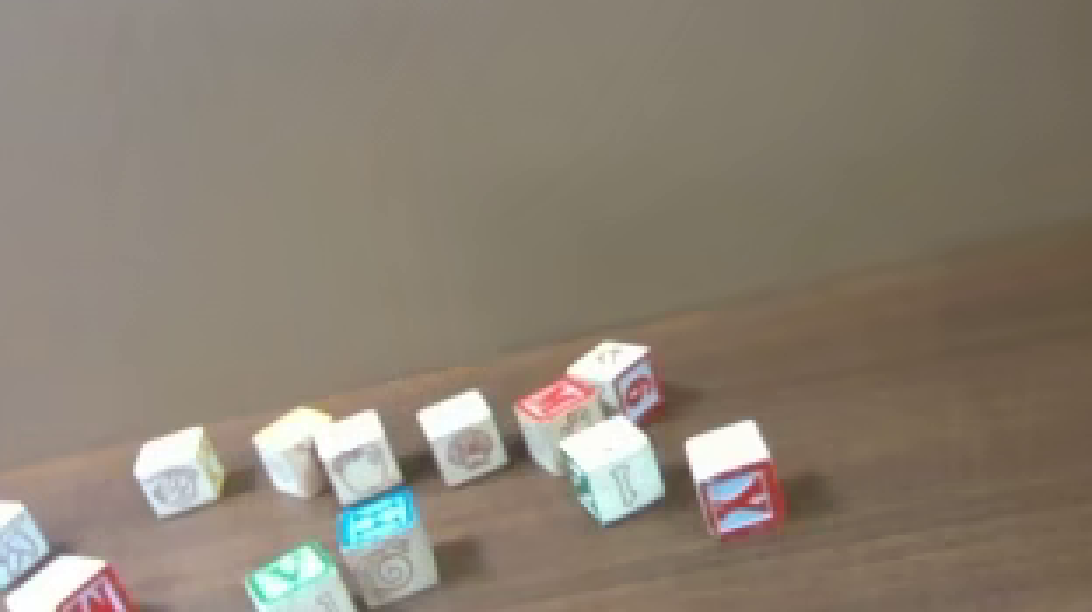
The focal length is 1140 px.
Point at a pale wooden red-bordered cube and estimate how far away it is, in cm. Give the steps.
Location: (733, 466)
Edges: (721, 427), (751, 531)
Apparent size = √((751 - 721)² + (531 - 427)²) = 108 px
True size ≈ 4.2 cm
Depth = focal length × true size / apparent size = 1140 × 4.2 / 108 = 44.3 cm
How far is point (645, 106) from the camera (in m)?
0.597
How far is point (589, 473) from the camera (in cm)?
46.0
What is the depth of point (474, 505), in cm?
50.7
